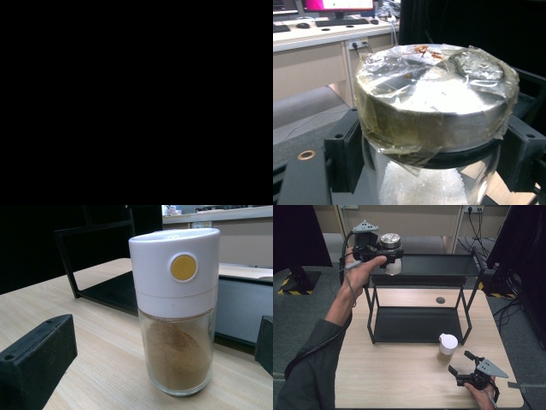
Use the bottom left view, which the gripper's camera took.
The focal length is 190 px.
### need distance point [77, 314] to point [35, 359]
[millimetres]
309 millimetres

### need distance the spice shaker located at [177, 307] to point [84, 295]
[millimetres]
327 millimetres

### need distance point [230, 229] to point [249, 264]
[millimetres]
340 millimetres

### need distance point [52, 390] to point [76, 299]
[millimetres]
378 millimetres

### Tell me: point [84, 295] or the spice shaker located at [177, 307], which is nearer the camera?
the spice shaker located at [177, 307]

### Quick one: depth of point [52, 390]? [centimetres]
7.5 centimetres

